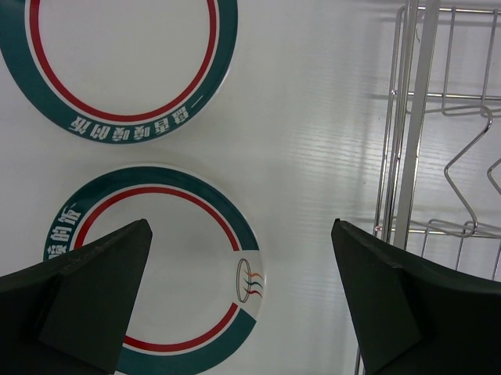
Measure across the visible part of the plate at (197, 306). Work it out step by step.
Real span ≈ 19.9 cm
Edges: (102, 175), (225, 359)
Span in the image = √((225 − 102)² + (359 − 175)²) = 221 px
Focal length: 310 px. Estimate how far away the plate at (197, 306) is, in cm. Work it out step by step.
Depth = focal length × real span / span in the image = 310 × 19.9 / 221 = 27.9 cm
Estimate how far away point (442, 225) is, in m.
0.269
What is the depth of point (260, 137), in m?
0.269
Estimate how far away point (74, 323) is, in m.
0.086
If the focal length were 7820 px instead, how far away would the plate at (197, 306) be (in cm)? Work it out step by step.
Depth = focal length × real span / span in the image = 7820 × 19.9 / 221 = 704.2 cm
